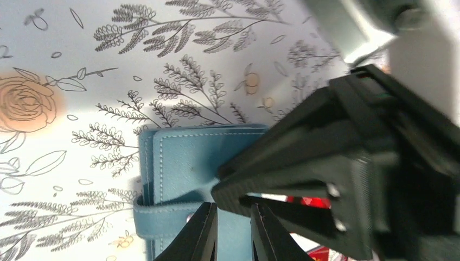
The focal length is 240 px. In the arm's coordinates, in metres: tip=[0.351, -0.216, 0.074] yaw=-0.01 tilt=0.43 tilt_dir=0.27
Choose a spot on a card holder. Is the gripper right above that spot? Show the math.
Card holder: at (184, 153)
Spot straight below the gripper: (201, 165)
Offset right in the image ~ -0.009 m
Offset up in the image ~ 0.009 m
Image right, in the arm's axes = (cos(yaw), sin(yaw)) = (cos(-0.01), sin(-0.01)) = (1.000, -0.010)
Image up, in the arm's axes = (-sin(yaw), cos(yaw)) = (0.010, 1.000)
Move = offset right * image right + offset up * image up = -0.009 * (1.000, -0.010) + 0.009 * (0.010, 1.000) = (-0.009, 0.009) m
New position = tip + move = (0.351, -0.216) + (-0.009, 0.009) = (0.342, -0.207) m
Length of the move = sqrt((-0.009)**2 + 0.009**2) = 0.013 m
Lined up (within 0.02 m)? 0.013 < 0.02, so yes
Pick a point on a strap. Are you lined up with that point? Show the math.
Strap: at (160, 219)
Spot straight below the gripper: (201, 165)
Offset right in the image ~ -0.027 m
Offset up in the image ~ -0.027 m
Image right, in the arm's axes = (cos(yaw), sin(yaw)) = (cos(-0.01), sin(-0.01)) = (1.000, -0.010)
Image up, in the arm's axes = (-sin(yaw), cos(yaw)) = (0.010, 1.000)
Move = offset right * image right + offset up * image up = -0.027 * (1.000, -0.010) + (-0.027) * (0.010, 1.000) = (-0.027, -0.027) m
New position = tip + move = (0.351, -0.216) + (-0.027, -0.027) = (0.324, -0.243) m
Length of the move = sqrt((-0.027)**2 + (-0.027)**2) = 0.038 m
Lined up (within 0.02 m)? 0.038 >= 0.02, so no
